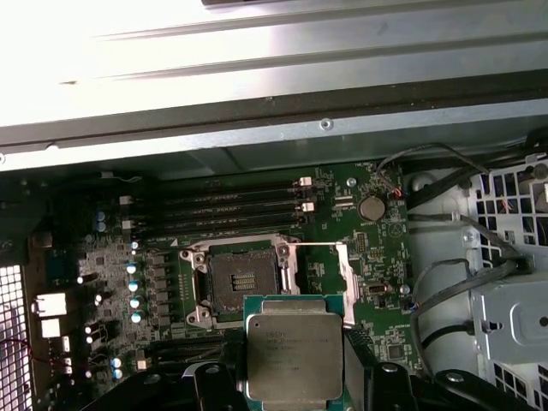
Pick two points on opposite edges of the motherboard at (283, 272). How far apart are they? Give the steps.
Physical span ≈ 27.9 cm
Opposite edges: (82, 289), (408, 262)
Span in the image = √((408 − 82)² + (289 − 262)²) = 327 px
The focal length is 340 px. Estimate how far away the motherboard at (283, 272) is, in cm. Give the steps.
Depth = focal length × physical span ÷ span in the image = 340 × 27.9 ÷ 327 = 29.0 cm
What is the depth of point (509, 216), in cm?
25.0
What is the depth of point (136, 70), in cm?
30.4
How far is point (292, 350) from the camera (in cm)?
14.9
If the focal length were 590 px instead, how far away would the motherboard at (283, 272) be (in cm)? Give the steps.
Depth = focal length × physical span ÷ span in the image = 590 × 27.9 ÷ 327 = 50.3 cm
